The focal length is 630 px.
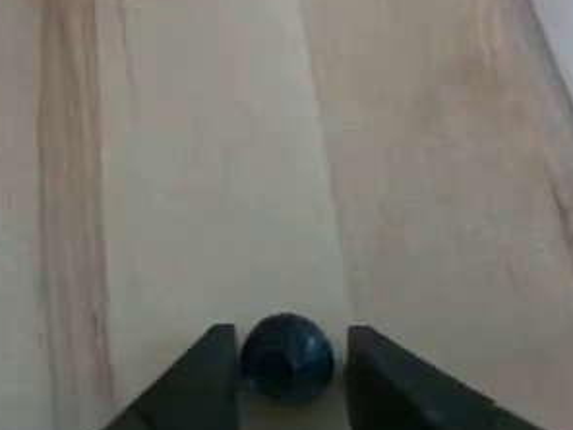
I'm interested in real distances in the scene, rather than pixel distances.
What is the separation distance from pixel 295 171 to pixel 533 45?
2.43 inches

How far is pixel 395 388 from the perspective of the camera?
0.083 metres

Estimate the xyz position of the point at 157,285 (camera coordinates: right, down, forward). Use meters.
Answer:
(-0.024, 0.013, 0.115)

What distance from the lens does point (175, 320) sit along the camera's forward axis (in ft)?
0.371

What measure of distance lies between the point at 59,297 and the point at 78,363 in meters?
0.013

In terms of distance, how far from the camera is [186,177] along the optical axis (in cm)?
12.4

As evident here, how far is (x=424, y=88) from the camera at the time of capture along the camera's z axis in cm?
13.7

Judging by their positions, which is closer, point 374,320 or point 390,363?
point 390,363

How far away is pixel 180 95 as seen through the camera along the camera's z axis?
130 mm

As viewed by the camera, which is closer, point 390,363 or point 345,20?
point 390,363

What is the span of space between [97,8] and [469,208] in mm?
89

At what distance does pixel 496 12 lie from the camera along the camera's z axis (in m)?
0.146

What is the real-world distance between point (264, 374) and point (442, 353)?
34 mm

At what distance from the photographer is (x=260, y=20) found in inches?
5.47

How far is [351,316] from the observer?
117mm

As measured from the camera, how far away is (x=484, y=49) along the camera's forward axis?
142 mm

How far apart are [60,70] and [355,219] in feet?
0.222

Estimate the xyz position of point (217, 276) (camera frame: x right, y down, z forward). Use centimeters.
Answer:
(-1.3, 1.1, 11.7)

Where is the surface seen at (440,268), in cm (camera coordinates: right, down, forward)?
(2.9, 1.0, 12.2)
